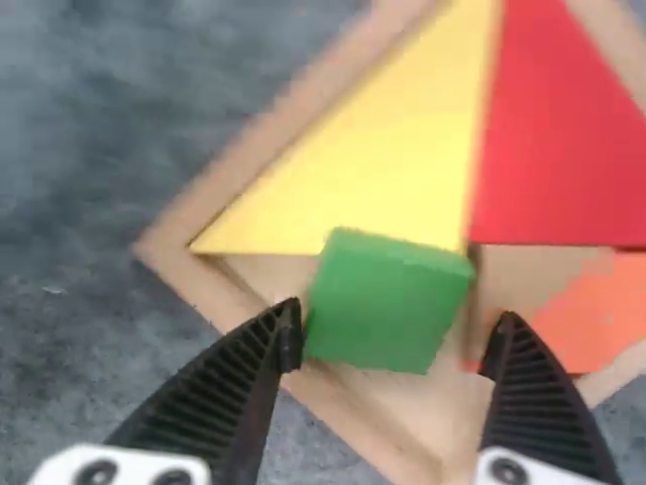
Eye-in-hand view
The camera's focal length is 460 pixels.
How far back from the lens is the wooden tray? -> around 11 centimeters
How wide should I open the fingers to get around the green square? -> around 4 centimeters
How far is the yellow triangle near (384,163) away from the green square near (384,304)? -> around 4 centimeters
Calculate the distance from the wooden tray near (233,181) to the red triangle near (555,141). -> around 8 centimeters
